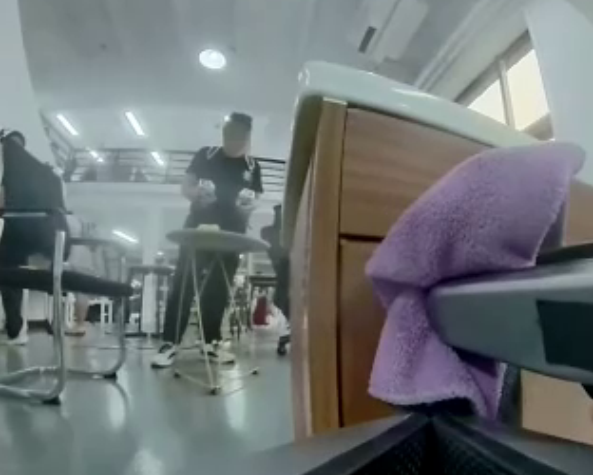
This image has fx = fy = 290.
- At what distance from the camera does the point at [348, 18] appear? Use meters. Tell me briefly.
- 4.1 m from the camera.
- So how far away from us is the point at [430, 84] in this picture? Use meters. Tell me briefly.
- 4.6 m, roughly.
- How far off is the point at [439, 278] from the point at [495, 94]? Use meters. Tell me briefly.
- roughly 5.0 m
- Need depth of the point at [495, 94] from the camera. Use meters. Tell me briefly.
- It's about 3.6 m away.
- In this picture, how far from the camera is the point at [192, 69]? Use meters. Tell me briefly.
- Roughly 5.3 m from the viewpoint.
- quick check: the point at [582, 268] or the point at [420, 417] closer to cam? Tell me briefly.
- The point at [582, 268] sits closer.
